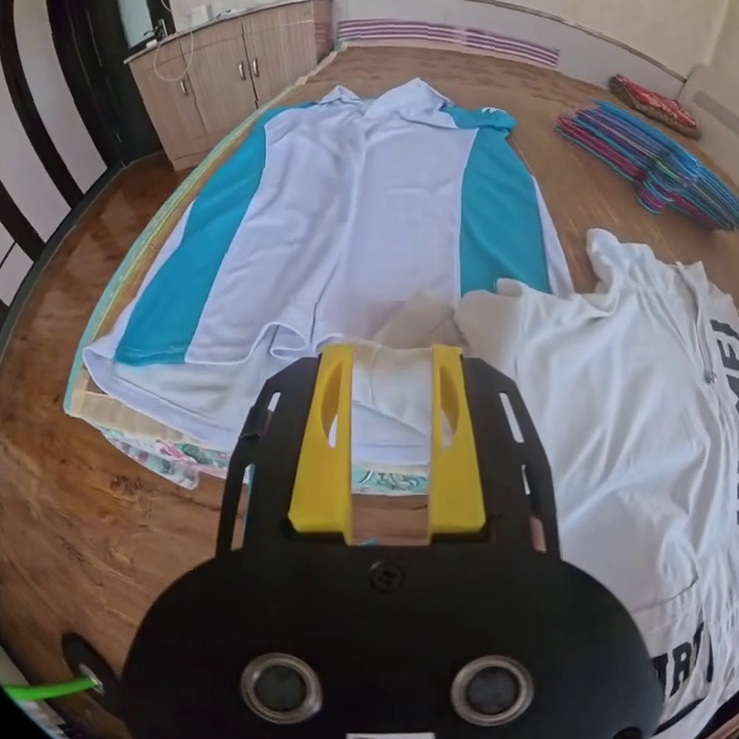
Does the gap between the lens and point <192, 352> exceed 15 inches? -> No.
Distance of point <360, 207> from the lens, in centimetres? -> 33.3 centimetres, roughly.
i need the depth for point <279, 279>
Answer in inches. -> The camera is 11.3 inches from point <279, 279>.
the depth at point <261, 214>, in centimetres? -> About 33.8 centimetres from the camera.
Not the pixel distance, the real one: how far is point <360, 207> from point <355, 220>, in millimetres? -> Estimated: 29 millimetres.
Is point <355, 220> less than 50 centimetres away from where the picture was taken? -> Yes.
